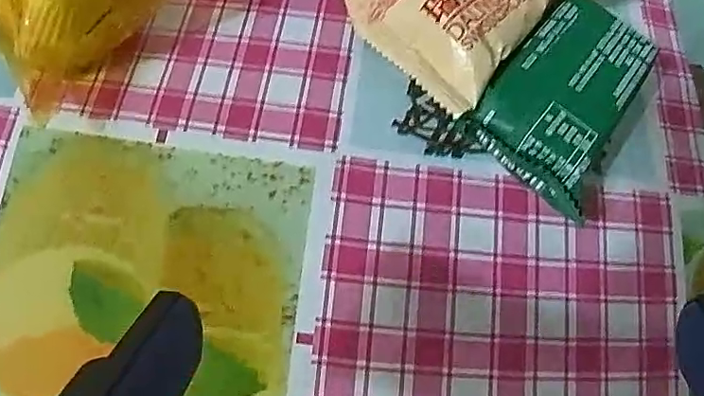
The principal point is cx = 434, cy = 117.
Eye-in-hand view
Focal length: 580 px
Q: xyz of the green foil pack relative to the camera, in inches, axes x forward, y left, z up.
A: (7.4, -1.5, 0.3)
